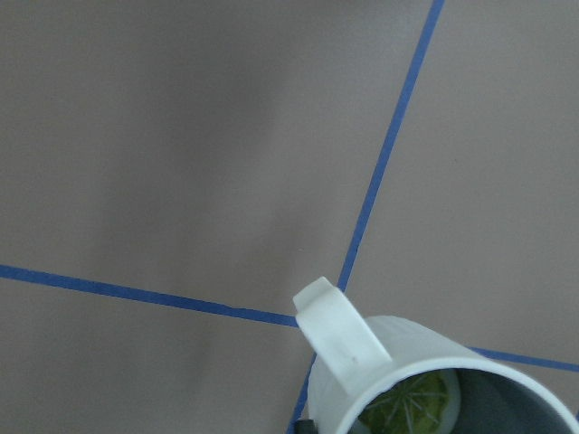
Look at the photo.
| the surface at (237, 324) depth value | 37.2 cm |
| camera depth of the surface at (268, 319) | 38.0 cm |
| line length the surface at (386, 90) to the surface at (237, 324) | 24.0 cm |
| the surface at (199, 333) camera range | 36.4 cm |
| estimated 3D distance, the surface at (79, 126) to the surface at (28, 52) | 5.5 cm |
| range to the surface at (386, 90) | 35.9 cm |
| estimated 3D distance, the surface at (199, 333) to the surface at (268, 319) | 6.1 cm |
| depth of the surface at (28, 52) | 28.2 cm |
